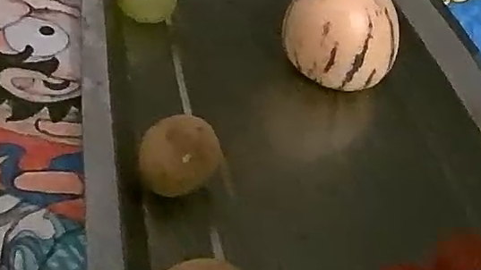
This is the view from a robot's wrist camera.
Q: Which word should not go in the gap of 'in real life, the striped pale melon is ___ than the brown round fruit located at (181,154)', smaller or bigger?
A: Smaller.
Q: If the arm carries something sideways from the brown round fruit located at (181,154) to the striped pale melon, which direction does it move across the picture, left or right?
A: Right.
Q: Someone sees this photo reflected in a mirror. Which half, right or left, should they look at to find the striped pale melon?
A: Left.
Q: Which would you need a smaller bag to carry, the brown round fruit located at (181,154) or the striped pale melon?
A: The brown round fruit.
